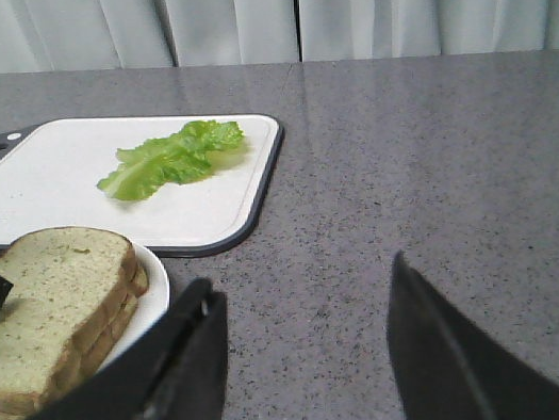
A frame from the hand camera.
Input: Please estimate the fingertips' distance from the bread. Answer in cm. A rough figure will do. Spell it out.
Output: twenty-nine centimetres
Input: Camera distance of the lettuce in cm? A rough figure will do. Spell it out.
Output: fifty-two centimetres
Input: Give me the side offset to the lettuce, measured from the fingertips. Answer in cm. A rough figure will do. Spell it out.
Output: left: twelve centimetres
